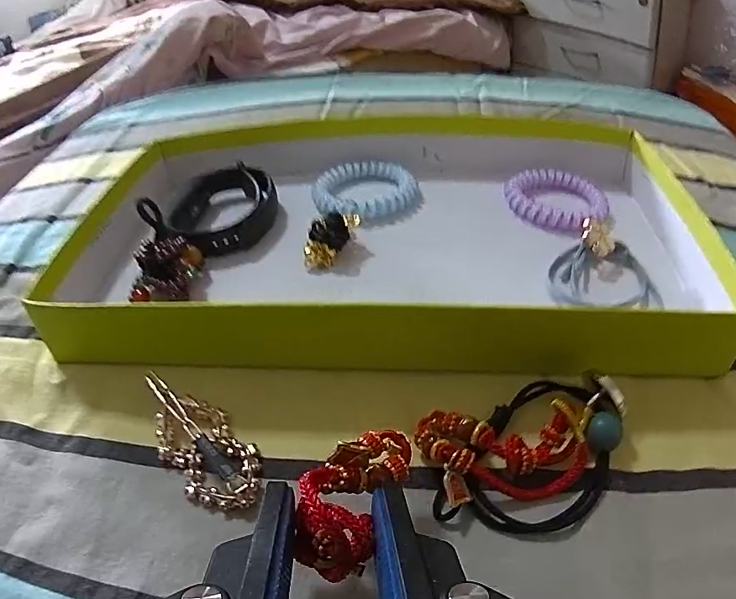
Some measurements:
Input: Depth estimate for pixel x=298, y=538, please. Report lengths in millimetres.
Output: 109
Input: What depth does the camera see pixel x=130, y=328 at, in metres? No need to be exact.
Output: 0.17
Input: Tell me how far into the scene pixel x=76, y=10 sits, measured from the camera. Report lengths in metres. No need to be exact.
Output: 2.03
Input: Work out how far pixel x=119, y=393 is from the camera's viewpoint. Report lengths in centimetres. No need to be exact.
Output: 18
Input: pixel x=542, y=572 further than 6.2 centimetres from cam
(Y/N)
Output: Y.
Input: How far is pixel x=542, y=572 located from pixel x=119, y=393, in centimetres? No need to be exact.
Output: 16
